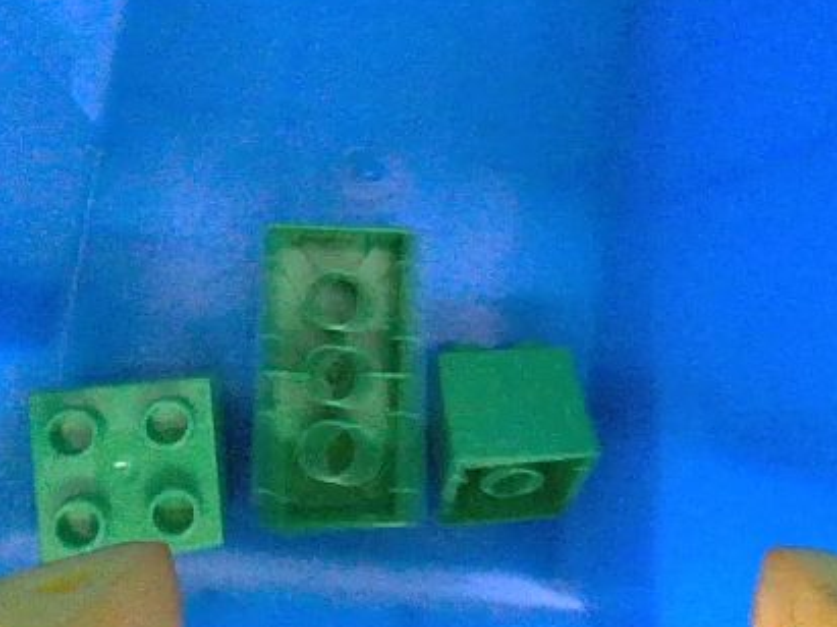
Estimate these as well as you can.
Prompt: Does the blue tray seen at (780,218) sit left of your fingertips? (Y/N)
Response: N.

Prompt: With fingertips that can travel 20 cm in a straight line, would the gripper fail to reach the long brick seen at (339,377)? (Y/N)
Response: N.

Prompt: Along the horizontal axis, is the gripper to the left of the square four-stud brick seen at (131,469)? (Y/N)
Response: N.

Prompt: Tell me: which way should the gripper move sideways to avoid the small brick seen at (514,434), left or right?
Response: Left.

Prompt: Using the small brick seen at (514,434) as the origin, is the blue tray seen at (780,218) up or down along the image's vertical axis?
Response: Up.

